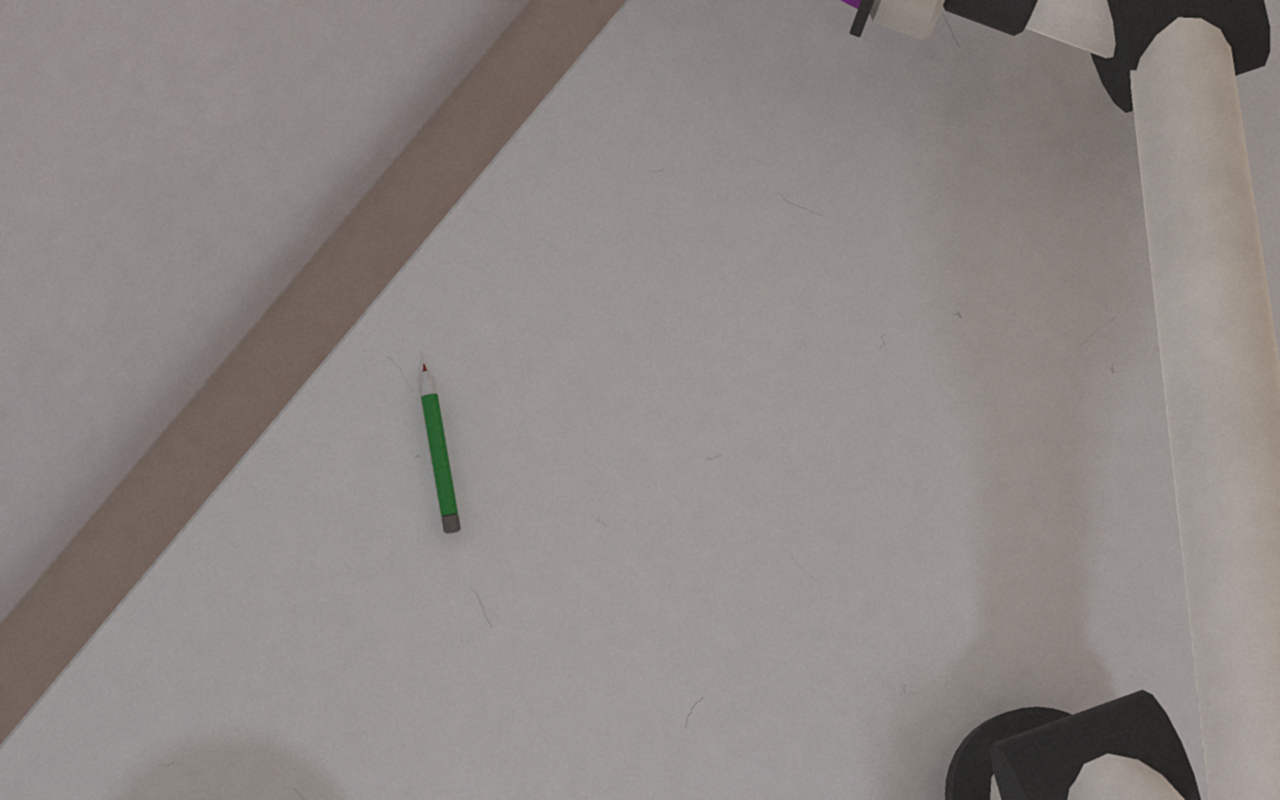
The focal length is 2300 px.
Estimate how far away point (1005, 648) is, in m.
1.156
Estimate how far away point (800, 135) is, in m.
1.206
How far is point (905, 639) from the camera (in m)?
1.157
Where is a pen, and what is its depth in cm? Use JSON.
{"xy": [439, 456], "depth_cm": 116.3}
